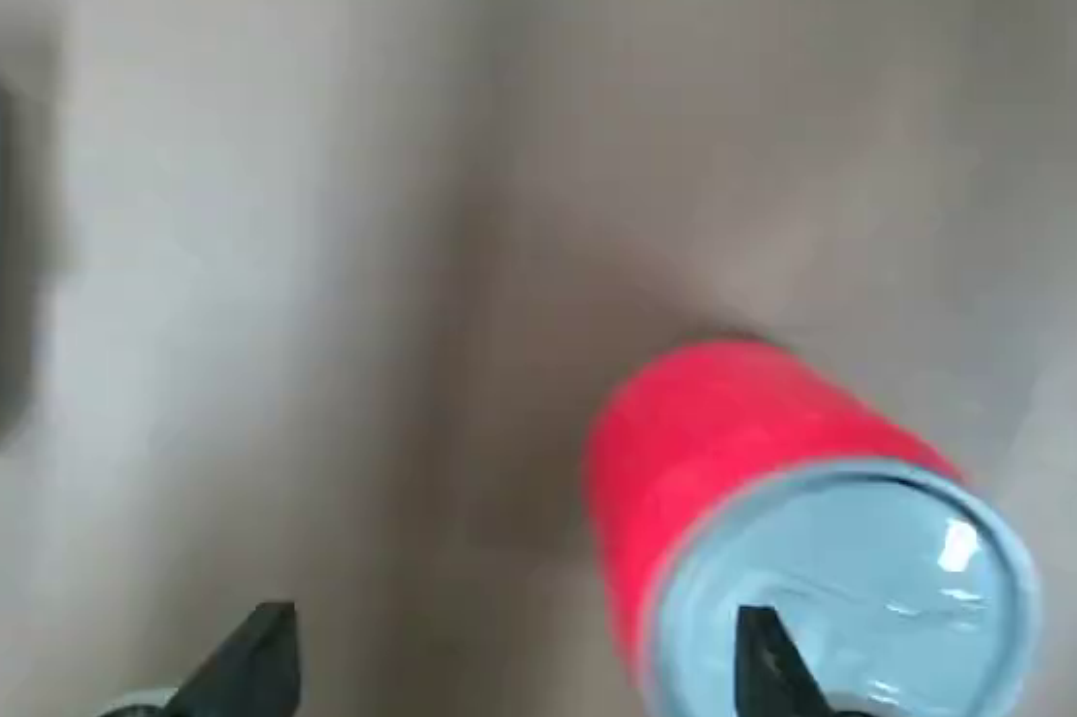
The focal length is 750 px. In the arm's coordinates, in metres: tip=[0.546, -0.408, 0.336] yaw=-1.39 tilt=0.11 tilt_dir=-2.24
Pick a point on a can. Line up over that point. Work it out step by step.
Can: at (744, 479)
Where the gripper would land: (518, 340)
Gap right in the picture ≈ 0.093 m
Gap up in the picture ≈ -0.027 m
Picture right, in the arm's axes = (cos(yaw), sin(yaw)) = (cos(-1.39), sin(-1.39)) = (0.180, -0.984)
Picture up, in the arm's axes = (-sin(yaw), cos(yaw)) = (0.984, 0.180)
Move = gap right × picture right + gap up × picture up = 0.093 × (0.180, -0.984) + (-0.027) × (0.984, 0.180) = (-0.010, -0.096) m
Target = tip + move = (0.546, -0.408) + (-0.010, -0.096) = (0.536, -0.504) m
Distance to move = √((-0.010)² + (-0.096)²) = 0.097 m
Lined up to begin with (within 0.02 m)? 0.097 ≥ 0.02, so no
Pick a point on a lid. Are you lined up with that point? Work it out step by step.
Lid: at (899, 584)
Where the gripper would land: (518, 340)
Gap right in the picture ≈ 0.154 m
Gap up in the picture ≈ -0.067 m
Picture right, in the arm's axes = (cos(yaw), sin(yaw)) = (cos(-1.39), sin(-1.39)) = (0.180, -0.984)
Picture up, in the arm's axes = (-sin(yaw), cos(yaw)) = (0.984, 0.180)
Move = gap right × picture right + gap up × picture up = 0.154 × (0.180, -0.984) + (-0.067) × (0.984, 0.180) = (-0.038, -0.164) m
Target = tip + move = (0.546, -0.408) + (-0.038, -0.164) = (0.508, -0.572) m
Distance to move = √((-0.038)² + (-0.164)²) = 0.168 m
Lined up (within 0.02 m)? 0.168 ≥ 0.02, so no
